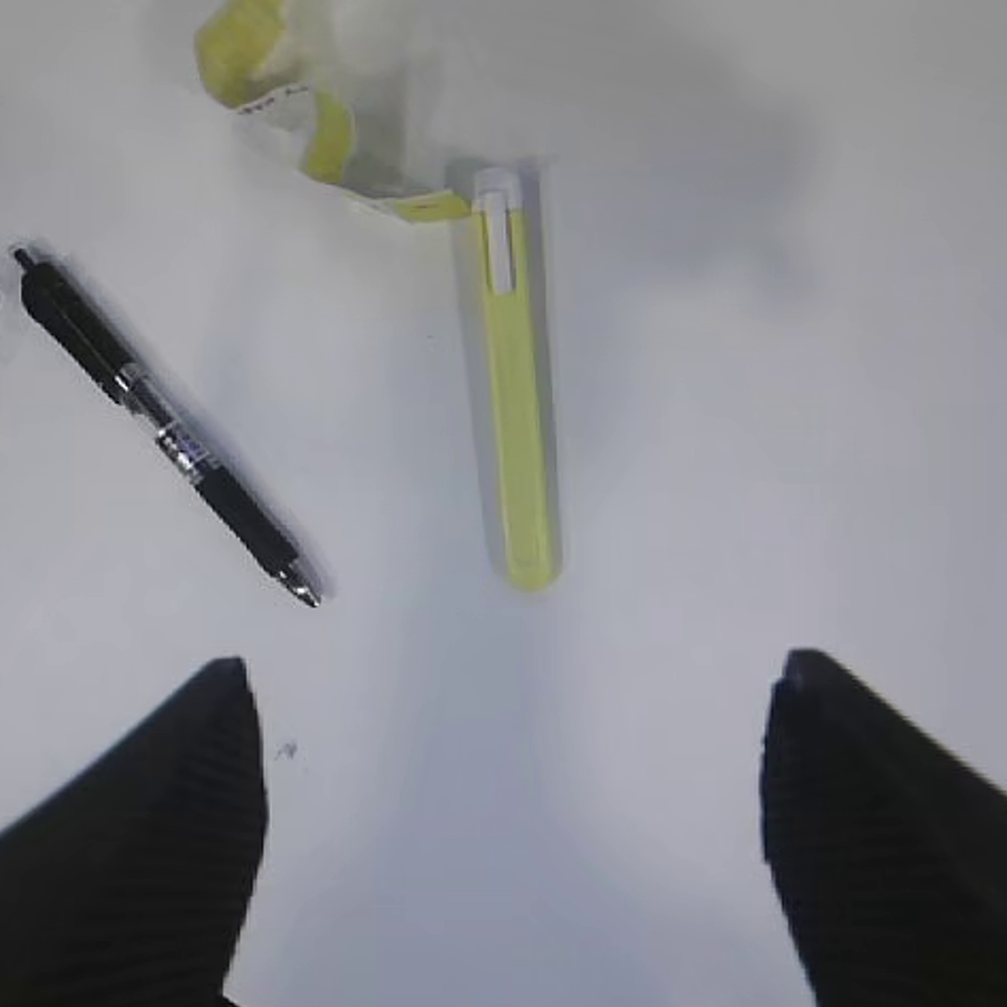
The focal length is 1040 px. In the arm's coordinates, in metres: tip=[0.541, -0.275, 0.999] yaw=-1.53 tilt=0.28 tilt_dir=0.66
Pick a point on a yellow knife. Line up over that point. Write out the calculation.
Yellow knife: pixel (515, 400)
Going straight down, the gripper lands at: (604, 418)
Offset right in the picture ≈ -0.027 m
Offset up in the picture ≈ 0.006 m
Picture right, in the arm's axes = (cos(yaw), sin(yaw)) = (cos(-1.53), sin(-1.53)) = (0.041, -0.999)
Picture up, in the arm's axes = (-sin(yaw), cos(yaw)) = (0.999, 0.041)
Move = offset right × picture right + offset up × picture up = -0.027 × (0.041, -0.999) + 0.006 × (0.999, 0.041) = (0.005, 0.027) m
New position = tip + move = (0.541, -0.275) + (0.005, 0.027) = (0.546, -0.248) m
Length of the move = √(0.005² + 0.027²) = 0.027 m
Lined up before moving (within 0.02 m)? 0.027 ≥ 0.02, so no
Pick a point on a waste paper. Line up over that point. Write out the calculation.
Waste paper: pixel (292, 92)
Going straight down, the gripper lands at: (604, 418)
Offset right in the picture ≈ -0.094 m
Offset up in the picture ≈ 0.096 m
Picture right, in the arm's axes = (cos(yaw), sin(yaw)) = (cos(-1.53), sin(-1.53)) = (0.041, -0.999)
Picture up, in the arm's axes = (-sin(yaw), cos(yaw)) = (0.999, 0.041)
Move = offset right × picture right + offset up × picture up = -0.094 × (0.041, -0.999) + 0.096 × (0.999, 0.041) = (0.092, 0.098) m
New position = tip + move = (0.541, -0.275) + (0.092, 0.098) = (0.633, -0.177) m
Length of the move = √(0.092² + 0.098²) = 0.134 m
Lined up before moving (within 0.02 m)? 0.134 ≥ 0.02, so no
